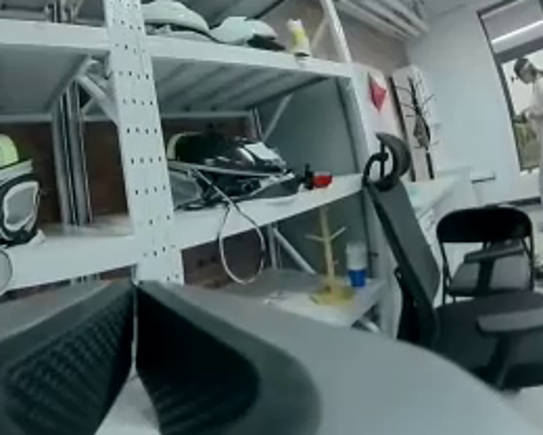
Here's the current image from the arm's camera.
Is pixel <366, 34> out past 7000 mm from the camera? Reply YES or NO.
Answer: NO
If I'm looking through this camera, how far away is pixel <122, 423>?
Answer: approx. 616 mm
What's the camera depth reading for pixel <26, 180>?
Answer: approx. 476 mm
